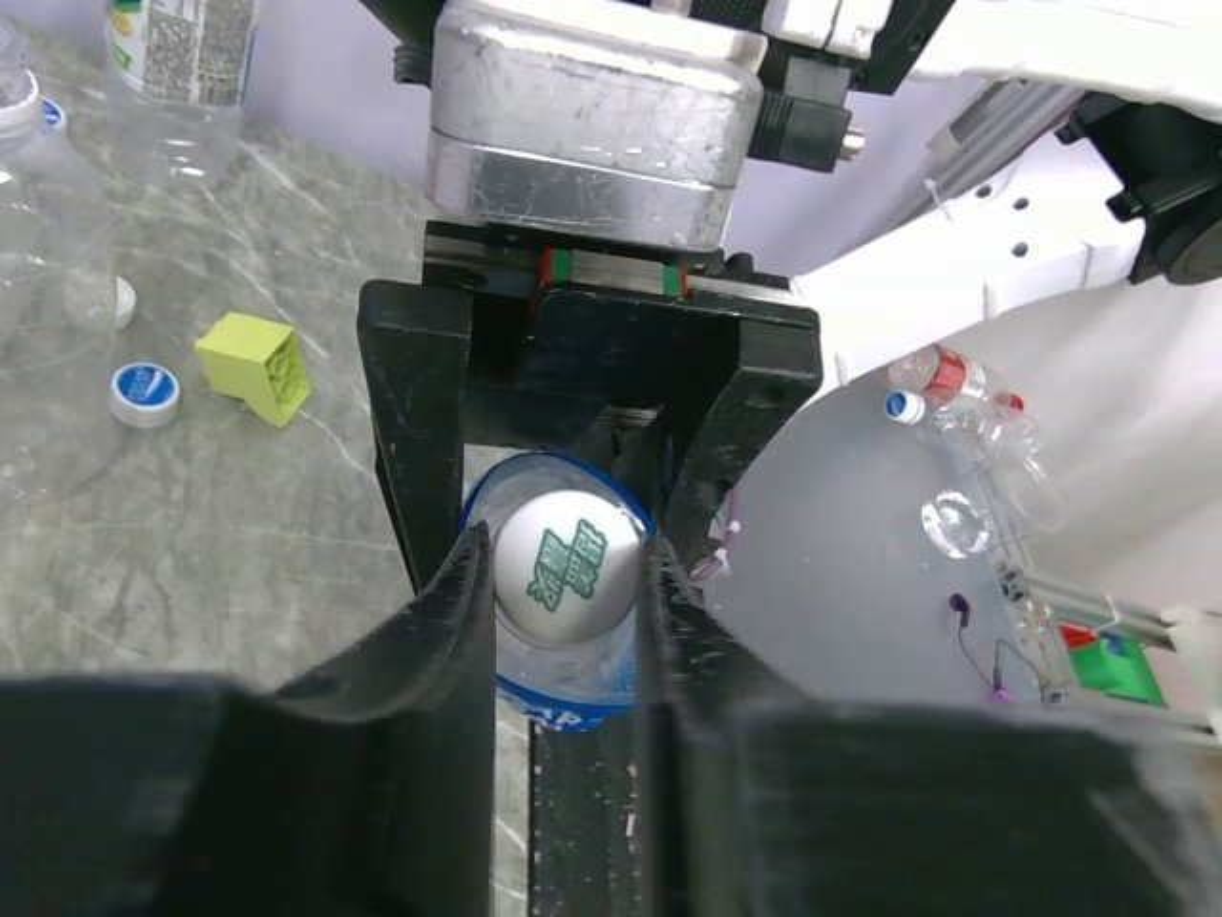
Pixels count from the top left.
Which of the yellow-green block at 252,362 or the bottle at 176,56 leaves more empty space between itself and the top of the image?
The yellow-green block.

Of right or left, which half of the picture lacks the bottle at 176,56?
Right.

